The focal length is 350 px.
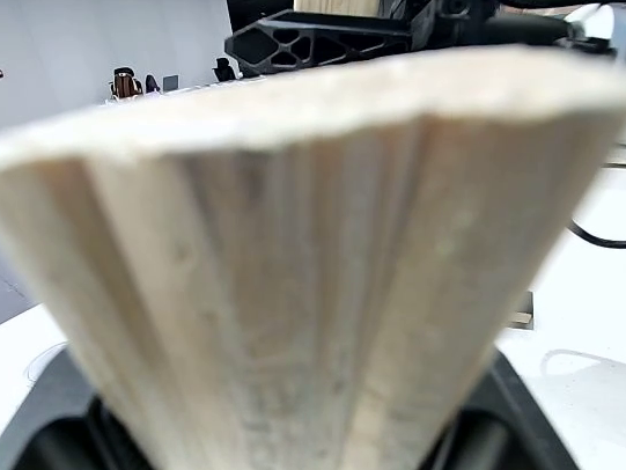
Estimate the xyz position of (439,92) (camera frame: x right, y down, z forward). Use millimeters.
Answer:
(15, -17, 43)

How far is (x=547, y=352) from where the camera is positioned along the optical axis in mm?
279

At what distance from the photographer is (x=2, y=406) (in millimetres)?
279

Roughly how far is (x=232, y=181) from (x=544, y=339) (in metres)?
0.338

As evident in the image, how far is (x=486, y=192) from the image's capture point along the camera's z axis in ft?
0.123

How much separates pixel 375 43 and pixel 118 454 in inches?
5.41

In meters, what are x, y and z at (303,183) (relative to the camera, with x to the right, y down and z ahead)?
(-0.001, -0.005, 0.036)

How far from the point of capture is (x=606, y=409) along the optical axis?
0.231m

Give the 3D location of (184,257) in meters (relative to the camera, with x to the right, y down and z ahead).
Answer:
(-0.014, 0.003, 0.038)

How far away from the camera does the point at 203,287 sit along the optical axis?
0.040m

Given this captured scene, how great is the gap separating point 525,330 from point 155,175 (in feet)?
1.135

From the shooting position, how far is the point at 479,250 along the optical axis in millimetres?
40

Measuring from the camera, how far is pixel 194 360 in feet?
0.148

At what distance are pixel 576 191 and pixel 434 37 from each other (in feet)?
0.359

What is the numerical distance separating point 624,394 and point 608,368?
0.076 feet

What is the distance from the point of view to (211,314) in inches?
1.63

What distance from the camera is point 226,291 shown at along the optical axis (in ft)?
0.131

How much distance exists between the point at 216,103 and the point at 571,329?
1.163 feet
